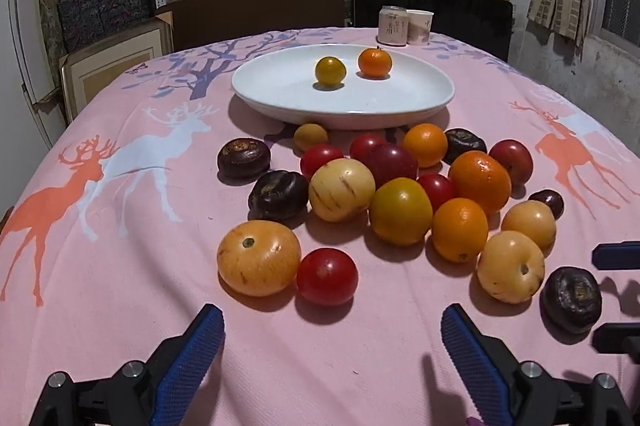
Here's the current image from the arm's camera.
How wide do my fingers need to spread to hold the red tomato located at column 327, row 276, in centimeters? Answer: About 2.9cm.
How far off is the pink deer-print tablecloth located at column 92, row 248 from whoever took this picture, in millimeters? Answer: The depth is 168mm.
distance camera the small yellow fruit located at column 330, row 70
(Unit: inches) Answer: The camera is 12.7in from the small yellow fruit located at column 330, row 70.
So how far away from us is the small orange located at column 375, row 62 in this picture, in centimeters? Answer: 34.5cm.
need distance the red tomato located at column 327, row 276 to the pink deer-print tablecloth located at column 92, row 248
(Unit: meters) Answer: About 0.176m.
